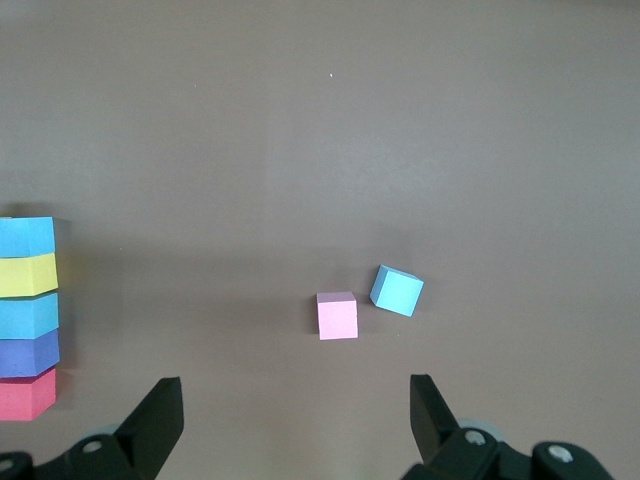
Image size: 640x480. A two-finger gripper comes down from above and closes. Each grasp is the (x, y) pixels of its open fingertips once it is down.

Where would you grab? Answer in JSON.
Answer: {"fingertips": [[392, 313], [403, 267]]}

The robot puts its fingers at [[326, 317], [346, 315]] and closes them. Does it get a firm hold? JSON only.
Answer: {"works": false, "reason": "too_narrow"}

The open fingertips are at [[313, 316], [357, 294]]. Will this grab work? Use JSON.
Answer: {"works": true}

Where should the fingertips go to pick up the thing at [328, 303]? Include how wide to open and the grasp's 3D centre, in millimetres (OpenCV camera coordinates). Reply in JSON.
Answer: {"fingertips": [[312, 316], [361, 311]], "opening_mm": 81, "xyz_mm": [23, 119, 635]}

